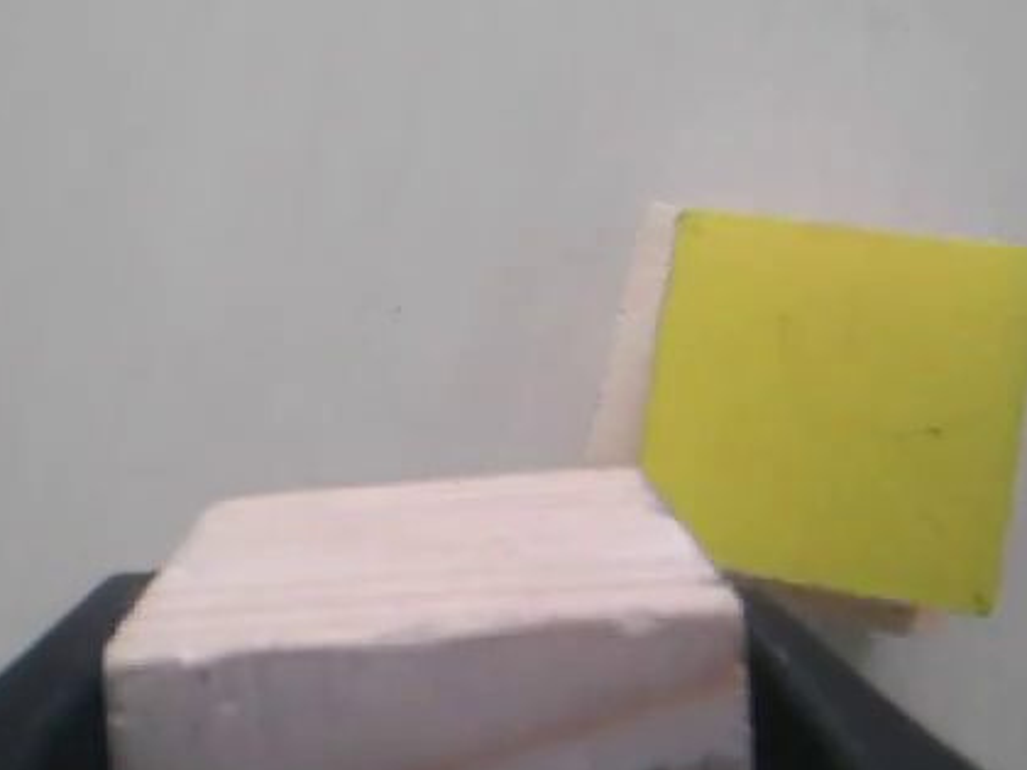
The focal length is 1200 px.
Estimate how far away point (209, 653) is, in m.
0.09
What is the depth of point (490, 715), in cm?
8.9
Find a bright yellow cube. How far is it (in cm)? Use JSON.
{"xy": [844, 367], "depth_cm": 20.5}
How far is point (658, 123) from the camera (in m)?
0.35
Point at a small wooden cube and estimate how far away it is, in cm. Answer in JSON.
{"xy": [431, 722], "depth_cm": 8.8}
